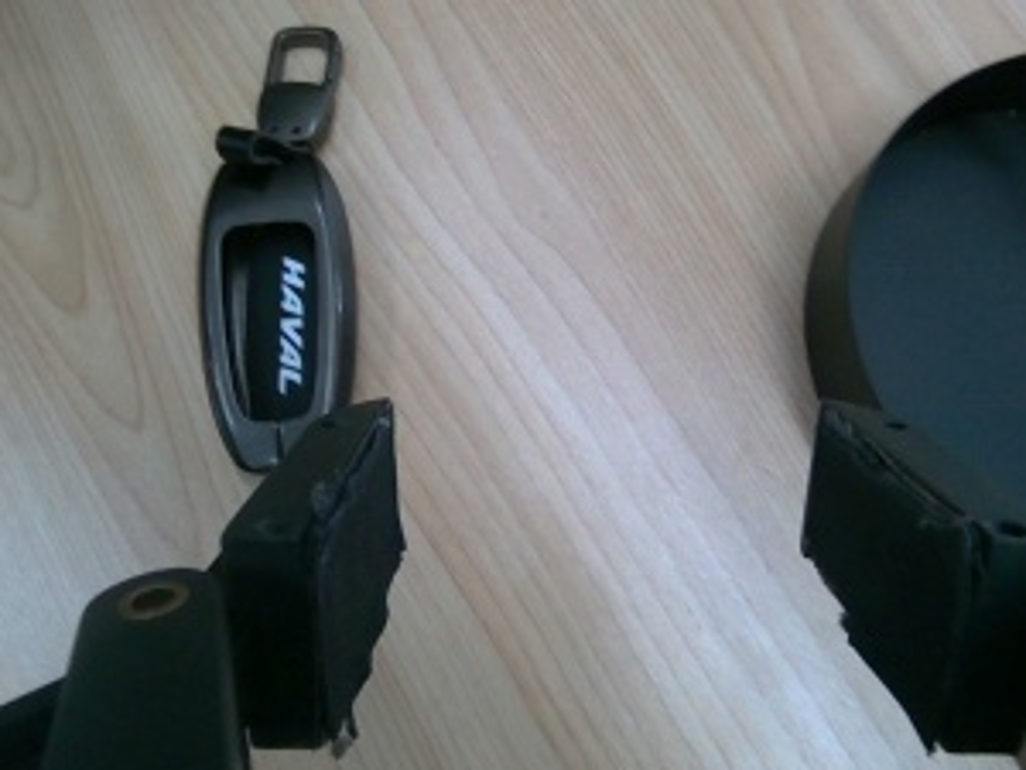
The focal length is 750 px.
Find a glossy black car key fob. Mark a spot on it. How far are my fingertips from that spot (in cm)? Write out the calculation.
Where the fingertips would meet: pixel (598, 453), depth ≈ 11.2 cm
Glossy black car key fob: pixel (275, 268), depth ≈ 19.7 cm
Ahead = object depth − fingertip depth = 19.7 − 11.2 = 8.5 cm
Right of the fingertips ≈ -7.9 cm
Down from the fingertips ≈ -4.4 cm
Distance = √(ahead² + right² + down²) = √(8.5² + (-7.9)² + (-4.4)²) = 12.4 cm
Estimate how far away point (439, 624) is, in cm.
19.5
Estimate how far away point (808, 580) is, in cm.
20.1
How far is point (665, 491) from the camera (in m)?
0.205
